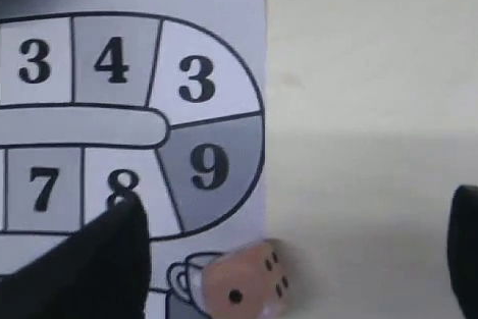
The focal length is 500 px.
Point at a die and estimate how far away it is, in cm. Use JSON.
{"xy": [246, 280], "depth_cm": 20.1}
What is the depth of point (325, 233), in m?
0.223
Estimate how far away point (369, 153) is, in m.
0.219
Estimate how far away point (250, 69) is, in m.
0.232
